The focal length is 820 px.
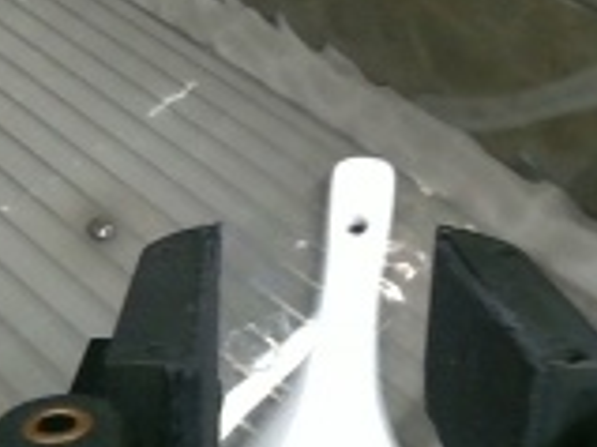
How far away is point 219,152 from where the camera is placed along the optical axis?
0.242m

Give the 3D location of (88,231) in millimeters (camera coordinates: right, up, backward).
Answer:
(-57, -2, -219)

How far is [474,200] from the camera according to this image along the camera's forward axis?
0.769 ft

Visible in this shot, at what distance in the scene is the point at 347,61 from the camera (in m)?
0.243

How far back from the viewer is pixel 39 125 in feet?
0.795

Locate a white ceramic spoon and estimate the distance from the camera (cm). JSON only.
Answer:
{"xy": [336, 430], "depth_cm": 17.1}

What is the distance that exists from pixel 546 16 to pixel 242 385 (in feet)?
0.375

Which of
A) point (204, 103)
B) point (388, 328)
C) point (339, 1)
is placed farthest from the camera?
point (204, 103)

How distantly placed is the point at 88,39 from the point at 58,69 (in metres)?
0.017

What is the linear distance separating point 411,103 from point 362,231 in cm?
4.4

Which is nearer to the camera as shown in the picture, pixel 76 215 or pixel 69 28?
pixel 76 215

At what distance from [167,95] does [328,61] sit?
0.051 m

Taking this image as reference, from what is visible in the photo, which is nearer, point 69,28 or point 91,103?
point 91,103

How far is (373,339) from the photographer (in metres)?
0.196

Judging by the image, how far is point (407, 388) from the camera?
19.7 cm

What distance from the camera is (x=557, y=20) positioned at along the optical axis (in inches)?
7.81

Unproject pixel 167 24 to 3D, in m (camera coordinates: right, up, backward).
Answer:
(-0.045, 0.067, -0.275)

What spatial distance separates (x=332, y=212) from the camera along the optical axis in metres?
0.221
